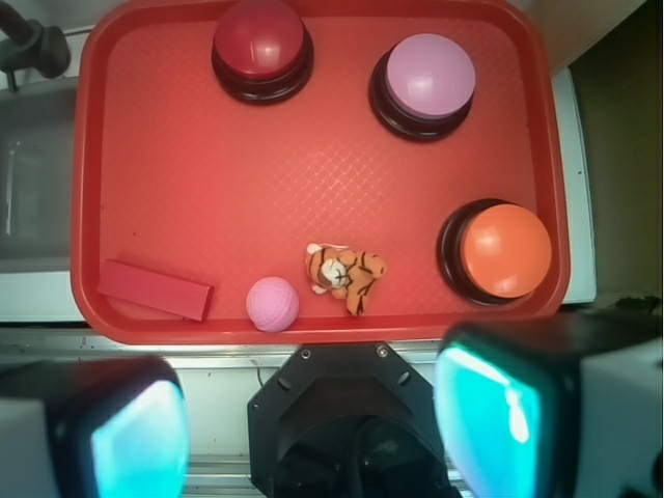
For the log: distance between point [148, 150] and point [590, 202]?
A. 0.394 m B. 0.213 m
A.
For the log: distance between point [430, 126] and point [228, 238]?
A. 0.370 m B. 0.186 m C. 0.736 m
B.
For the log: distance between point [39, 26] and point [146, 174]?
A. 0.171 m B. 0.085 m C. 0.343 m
A.
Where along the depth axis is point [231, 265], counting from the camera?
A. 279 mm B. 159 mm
A.
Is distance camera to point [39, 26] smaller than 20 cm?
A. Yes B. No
B.
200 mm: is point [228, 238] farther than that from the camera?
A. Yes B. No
A.
